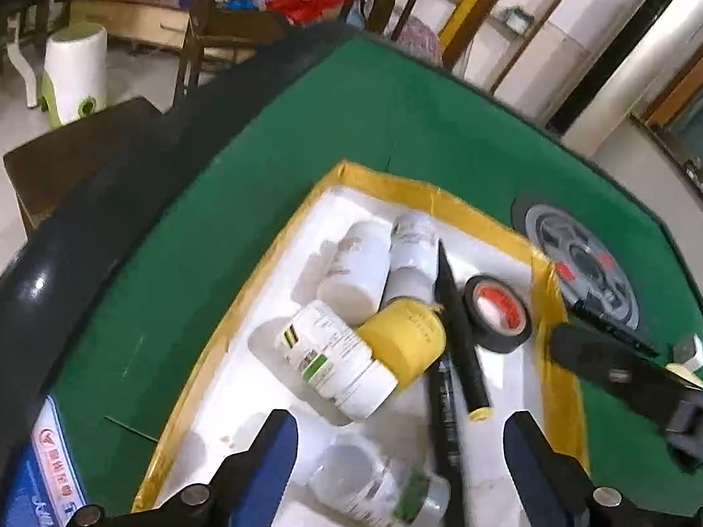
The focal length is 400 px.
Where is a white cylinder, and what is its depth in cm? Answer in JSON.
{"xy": [350, 288], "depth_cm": 19.9}
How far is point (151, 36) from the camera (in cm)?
138.1
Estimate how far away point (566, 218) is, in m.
0.484
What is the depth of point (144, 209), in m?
0.196
